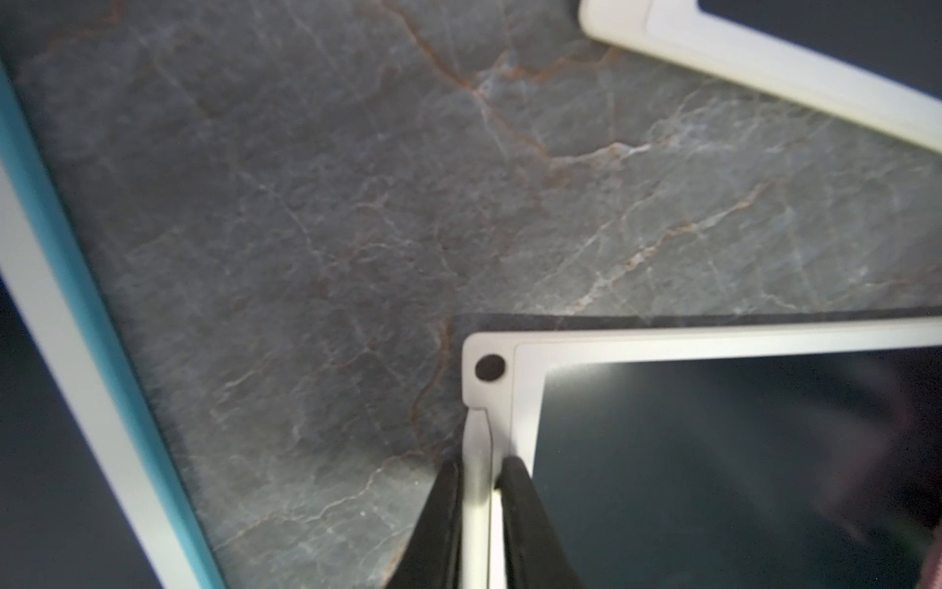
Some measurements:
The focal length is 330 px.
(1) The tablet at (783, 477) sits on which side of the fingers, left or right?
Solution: right
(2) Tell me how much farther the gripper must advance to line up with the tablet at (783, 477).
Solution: 0.8 cm
